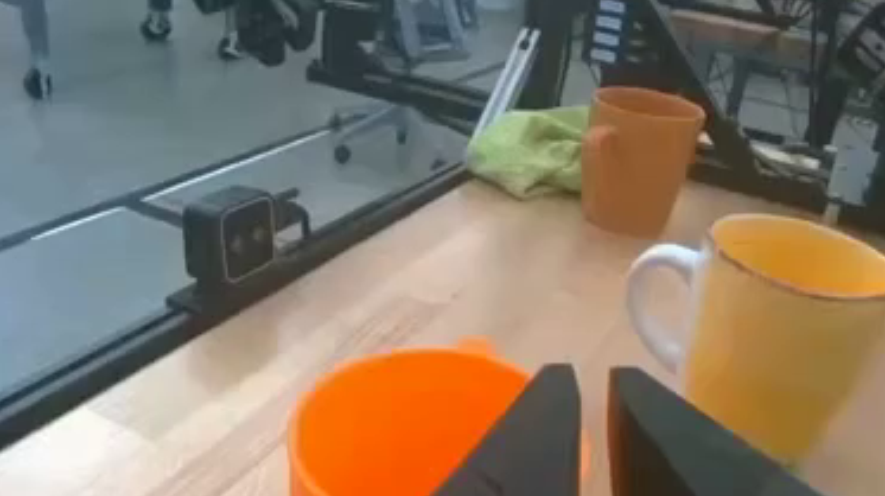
The gap from the gripper tips to the handle at [665, 345] is around 0.29 m.
